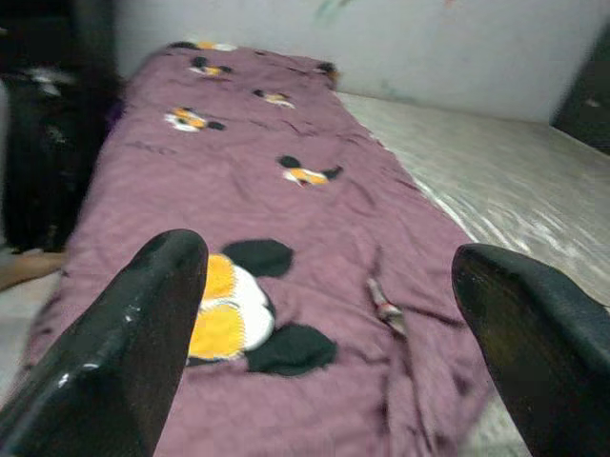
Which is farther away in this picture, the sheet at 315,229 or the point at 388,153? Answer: the point at 388,153
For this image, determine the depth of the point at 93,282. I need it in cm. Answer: 46.1 centimeters
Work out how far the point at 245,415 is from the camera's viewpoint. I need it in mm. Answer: 333 millimeters
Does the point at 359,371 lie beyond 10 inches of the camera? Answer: yes
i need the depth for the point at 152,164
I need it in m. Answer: 0.733 meters
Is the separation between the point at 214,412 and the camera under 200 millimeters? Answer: no
